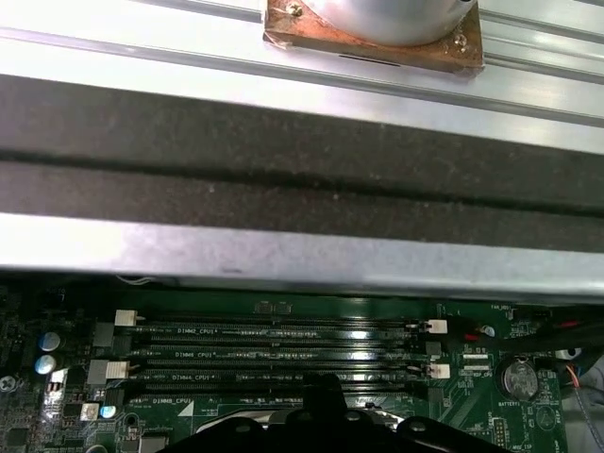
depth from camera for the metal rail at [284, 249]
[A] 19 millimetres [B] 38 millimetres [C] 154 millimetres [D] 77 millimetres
B
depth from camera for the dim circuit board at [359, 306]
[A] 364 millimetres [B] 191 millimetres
B
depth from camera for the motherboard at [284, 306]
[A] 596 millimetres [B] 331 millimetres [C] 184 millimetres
C
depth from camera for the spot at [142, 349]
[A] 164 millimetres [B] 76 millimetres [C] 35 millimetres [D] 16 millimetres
A
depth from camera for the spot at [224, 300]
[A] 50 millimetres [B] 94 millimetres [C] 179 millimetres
C
